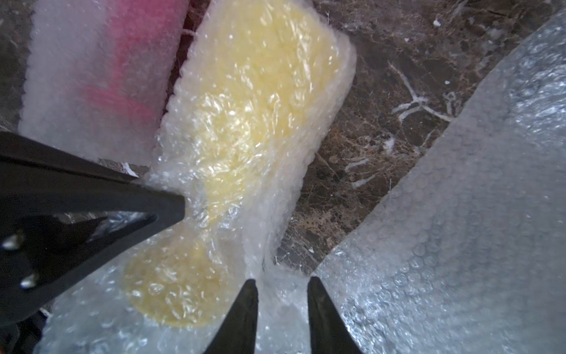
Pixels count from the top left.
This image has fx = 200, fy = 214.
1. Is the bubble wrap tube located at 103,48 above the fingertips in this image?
Yes.
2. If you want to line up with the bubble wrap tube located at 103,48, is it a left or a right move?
That's left.
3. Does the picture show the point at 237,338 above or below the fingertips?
The point at 237,338 appears below the fingertips in the picture.
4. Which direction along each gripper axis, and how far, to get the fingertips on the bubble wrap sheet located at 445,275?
It's 5.4 in to the right, 2.3 in down and 2.1 in forward.
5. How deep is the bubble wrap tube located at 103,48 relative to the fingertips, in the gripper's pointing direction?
Close to 4.4 in.
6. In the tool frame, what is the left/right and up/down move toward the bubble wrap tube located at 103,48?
To line the gripper up with the bubble wrap tube located at 103,48 in its own frame, it should move 5.4 in to the left and 4.0 in up.
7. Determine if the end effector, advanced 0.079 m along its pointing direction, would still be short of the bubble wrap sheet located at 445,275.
No.
